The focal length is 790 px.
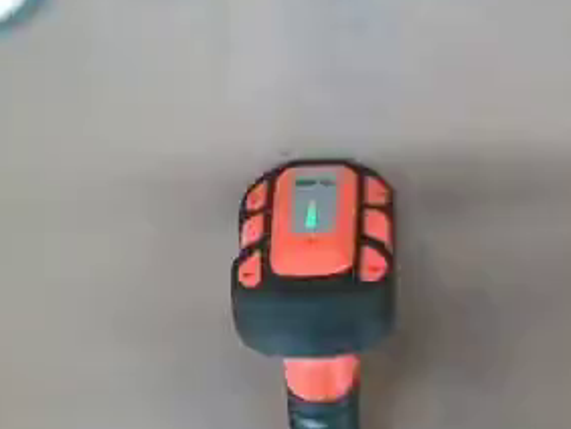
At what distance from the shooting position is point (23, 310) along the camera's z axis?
42.2cm

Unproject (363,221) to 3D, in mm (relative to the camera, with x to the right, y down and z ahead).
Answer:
(34, 3, 337)

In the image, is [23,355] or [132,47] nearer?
[132,47]

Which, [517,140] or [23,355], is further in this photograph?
[23,355]

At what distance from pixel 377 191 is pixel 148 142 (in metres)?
0.118

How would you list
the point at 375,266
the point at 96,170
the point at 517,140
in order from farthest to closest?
the point at 96,170 > the point at 517,140 > the point at 375,266

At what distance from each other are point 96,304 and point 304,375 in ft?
0.465

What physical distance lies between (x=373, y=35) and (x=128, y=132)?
0.130 m

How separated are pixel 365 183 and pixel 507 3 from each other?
0.111 meters

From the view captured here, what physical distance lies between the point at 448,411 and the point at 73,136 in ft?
0.782

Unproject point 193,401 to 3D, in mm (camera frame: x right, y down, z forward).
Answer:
(-48, 99, 423)

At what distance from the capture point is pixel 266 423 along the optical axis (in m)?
0.421

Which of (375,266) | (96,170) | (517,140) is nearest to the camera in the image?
(375,266)

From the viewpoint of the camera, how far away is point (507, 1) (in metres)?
0.366

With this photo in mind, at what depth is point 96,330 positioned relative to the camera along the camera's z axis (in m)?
0.420

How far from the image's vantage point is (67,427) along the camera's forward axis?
433 mm

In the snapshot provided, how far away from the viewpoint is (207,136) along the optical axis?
39.4 centimetres

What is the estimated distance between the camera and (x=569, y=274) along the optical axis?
38.8 cm

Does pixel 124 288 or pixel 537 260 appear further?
pixel 124 288

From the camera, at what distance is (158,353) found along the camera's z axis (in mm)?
419

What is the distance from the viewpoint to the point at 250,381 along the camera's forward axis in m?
0.417

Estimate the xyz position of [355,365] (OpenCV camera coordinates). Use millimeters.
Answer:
(30, 64, 331)

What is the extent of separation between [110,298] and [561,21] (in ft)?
0.872
